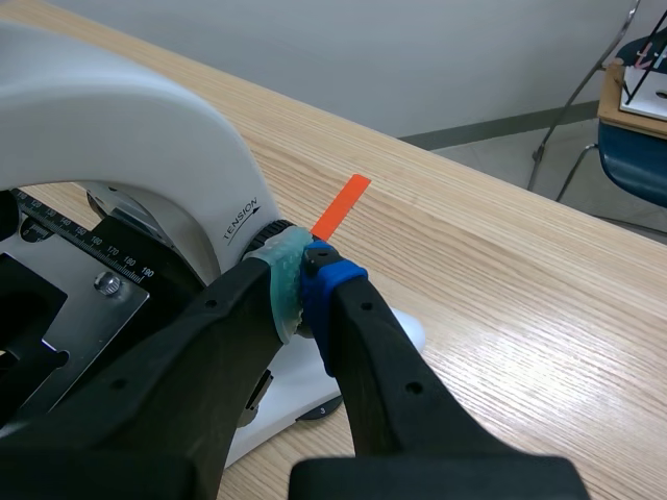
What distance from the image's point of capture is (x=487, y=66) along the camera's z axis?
46.33 inches

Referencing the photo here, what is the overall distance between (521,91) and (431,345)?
1.22 metres

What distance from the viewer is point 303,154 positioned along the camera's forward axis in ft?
1.44

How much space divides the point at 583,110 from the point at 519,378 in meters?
1.43

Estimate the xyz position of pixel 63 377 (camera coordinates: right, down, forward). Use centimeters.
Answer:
(-9.2, 4.3, 13.4)

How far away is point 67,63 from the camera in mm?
103

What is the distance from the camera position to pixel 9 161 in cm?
9.4

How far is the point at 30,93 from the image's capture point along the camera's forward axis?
0.09 meters

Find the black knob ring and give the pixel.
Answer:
(273, 230)

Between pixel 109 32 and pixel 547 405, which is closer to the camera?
pixel 547 405

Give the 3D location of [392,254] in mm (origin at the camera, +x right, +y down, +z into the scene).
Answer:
(48, 6, 374)

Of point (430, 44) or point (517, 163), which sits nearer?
point (430, 44)

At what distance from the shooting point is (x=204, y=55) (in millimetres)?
943

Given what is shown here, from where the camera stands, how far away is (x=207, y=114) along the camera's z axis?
0.14m

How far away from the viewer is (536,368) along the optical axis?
316 millimetres

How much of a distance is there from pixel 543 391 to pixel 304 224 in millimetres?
246

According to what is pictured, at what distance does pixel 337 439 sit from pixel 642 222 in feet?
4.42

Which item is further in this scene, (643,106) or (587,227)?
(643,106)

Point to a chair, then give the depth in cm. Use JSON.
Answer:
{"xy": [625, 156], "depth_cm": 83.3}
